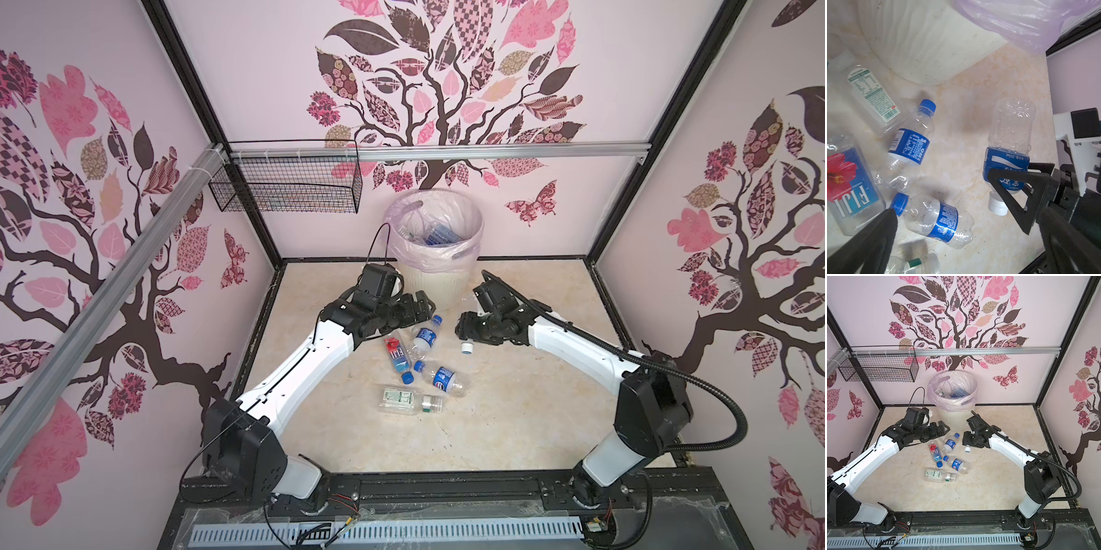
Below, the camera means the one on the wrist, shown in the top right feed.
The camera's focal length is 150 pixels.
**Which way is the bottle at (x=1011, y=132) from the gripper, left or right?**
Right

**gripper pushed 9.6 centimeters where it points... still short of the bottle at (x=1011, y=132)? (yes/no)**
Yes

